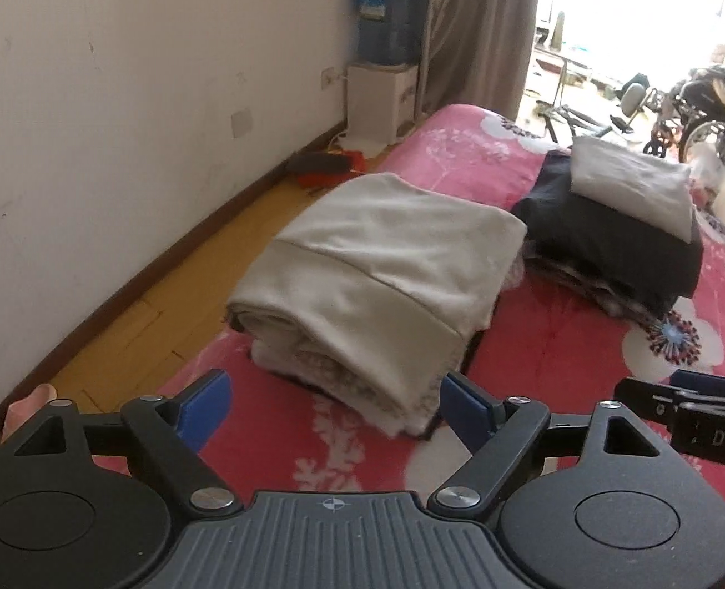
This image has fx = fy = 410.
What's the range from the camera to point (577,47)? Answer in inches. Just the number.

72.1

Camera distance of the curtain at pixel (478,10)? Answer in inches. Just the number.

53.3

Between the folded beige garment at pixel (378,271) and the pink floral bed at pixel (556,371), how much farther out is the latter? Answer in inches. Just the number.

2.5

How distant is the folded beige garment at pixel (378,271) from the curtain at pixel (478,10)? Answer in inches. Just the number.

61.3

